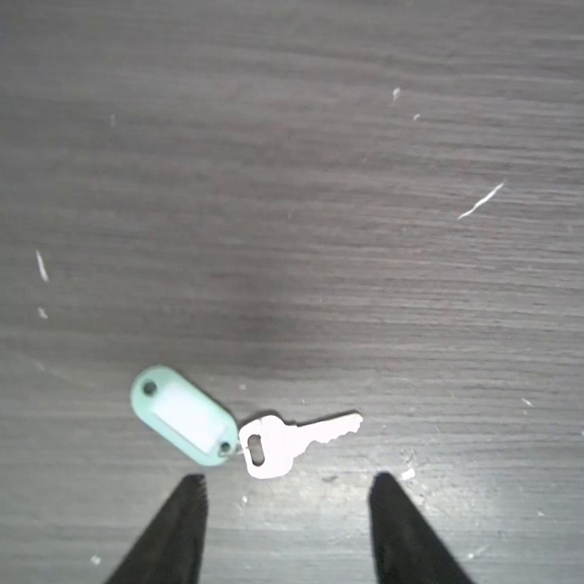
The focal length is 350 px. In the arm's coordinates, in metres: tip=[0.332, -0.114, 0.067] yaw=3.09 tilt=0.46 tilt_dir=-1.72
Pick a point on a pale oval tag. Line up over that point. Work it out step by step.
Pale oval tag: at (184, 417)
Going straight down, the gripper lands at: (274, 421)
Error right in the image ≈ -0.038 m
Error up in the image ≈ 0.003 m
Image right, in the arm's axes = (cos(yaw), sin(yaw)) = (cos(3.09), sin(3.09)) = (-0.999, 0.052)
Image up, in the arm's axes = (-sin(yaw), cos(yaw)) = (-0.052, -0.999)
Move = error right · image right + error up · image up = -0.038 · (-0.999, 0.052) + 0.003 · (-0.052, -0.999) = (0.038, -0.005) m
Target = tip + move = (0.332, -0.114) + (0.038, -0.005) = (0.370, -0.119) m
Distance to move = √(0.038² + (-0.005)²) = 0.038 m
Already lined up (within 0.02 m)? 0.038 ≥ 0.02, so no
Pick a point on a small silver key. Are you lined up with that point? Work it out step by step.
Small silver key: at (294, 438)
Going straight down, the gripper lands at: (274, 421)
Error right in the image ≈ 0.008 m
Error up in the image ≈ -0.007 m
Image right, in the arm's axes = (cos(yaw), sin(yaw)) = (cos(3.09), sin(3.09)) = (-0.999, 0.052)
Image up, in the arm's axes = (-sin(yaw), cos(yaw)) = (-0.052, -0.999)
Move = error right · image right + error up · image up = 0.008 · (-0.999, 0.052) + (-0.007) · (-0.052, -0.999) = (-0.008, 0.007) m
Target = tip + move = (0.332, -0.114) + (-0.008, 0.007) = (0.324, -0.107) m
Distance to move = √((-0.008)² + 0.007²) = 0.011 m
Lined up (within 0.02 m)? 0.011 < 0.02, so yes
